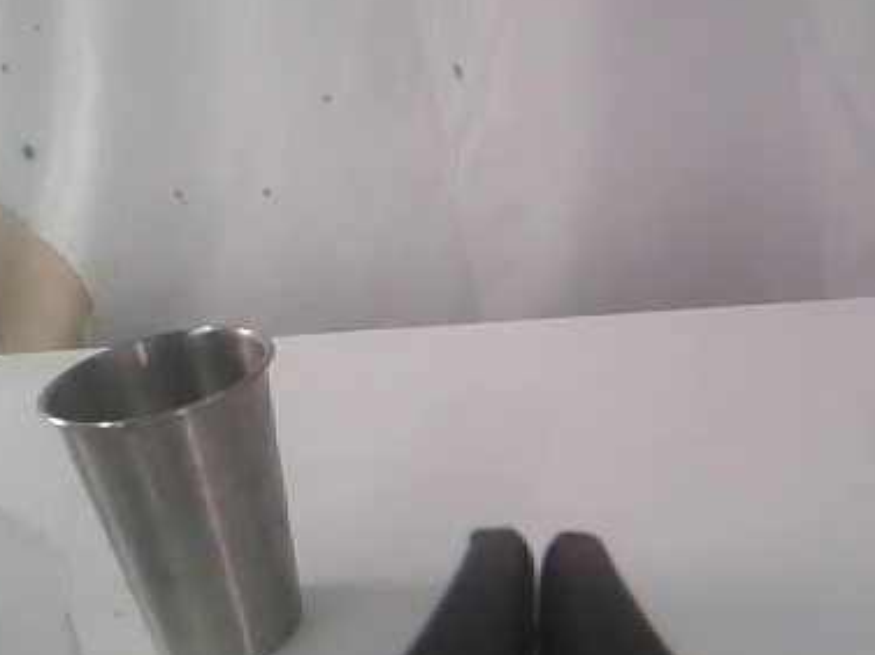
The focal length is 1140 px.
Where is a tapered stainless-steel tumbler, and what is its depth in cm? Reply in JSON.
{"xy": [179, 449], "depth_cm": 37.5}
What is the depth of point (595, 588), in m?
0.104
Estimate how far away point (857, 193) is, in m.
0.757
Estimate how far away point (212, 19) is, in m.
0.818
